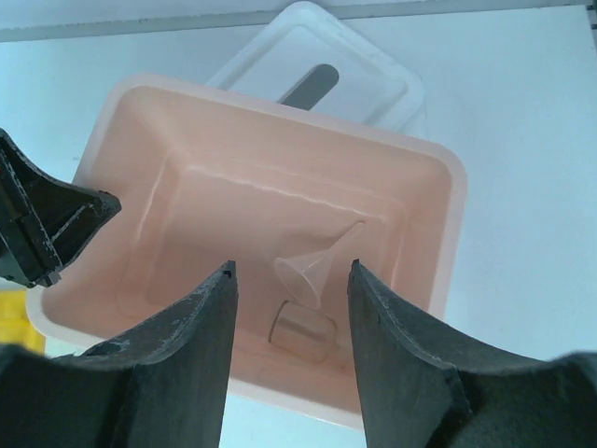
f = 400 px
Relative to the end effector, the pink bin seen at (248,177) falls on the left.
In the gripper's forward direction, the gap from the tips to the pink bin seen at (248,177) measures 9.5 in.
